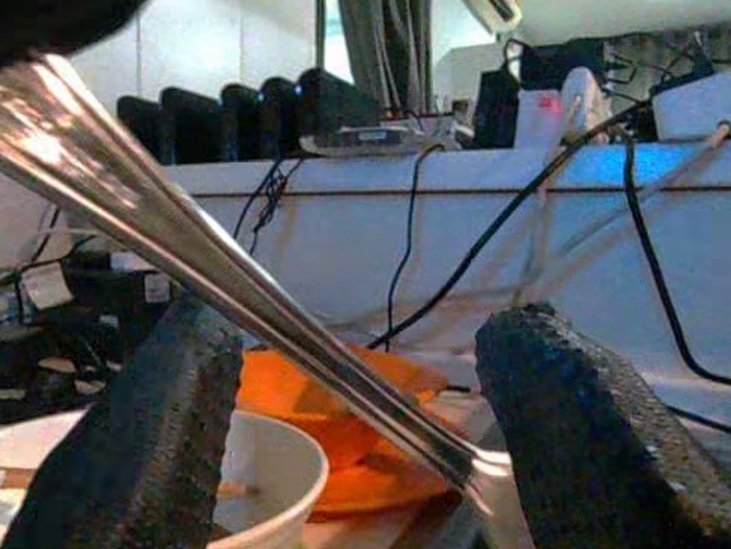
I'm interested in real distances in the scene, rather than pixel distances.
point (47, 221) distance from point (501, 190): 23 inches
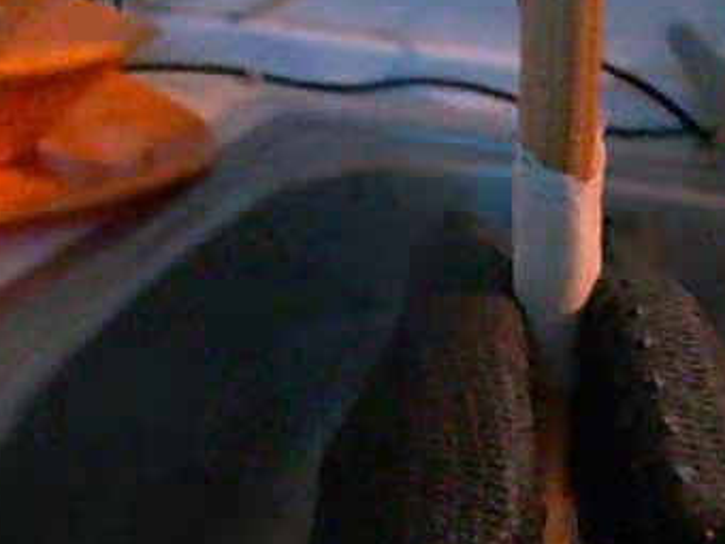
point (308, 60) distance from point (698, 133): 9 inches
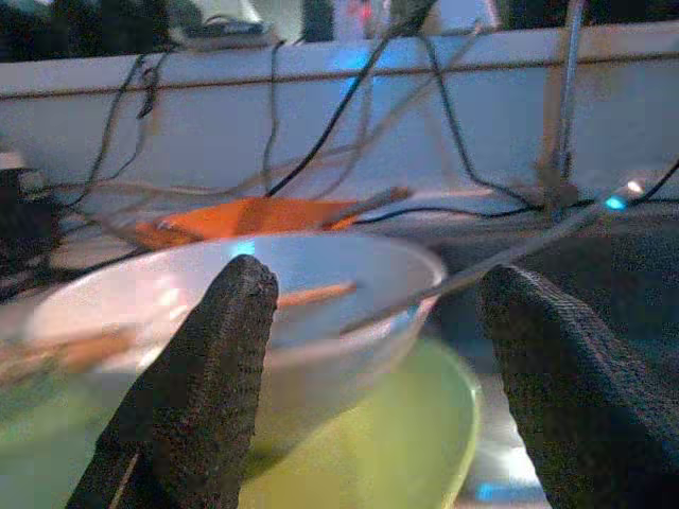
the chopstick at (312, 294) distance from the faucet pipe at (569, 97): 17 inches
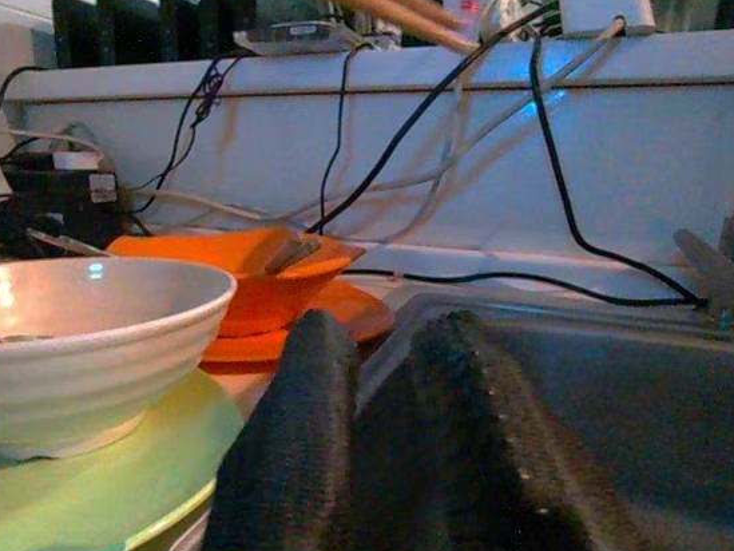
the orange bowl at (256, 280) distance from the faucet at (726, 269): 13 inches
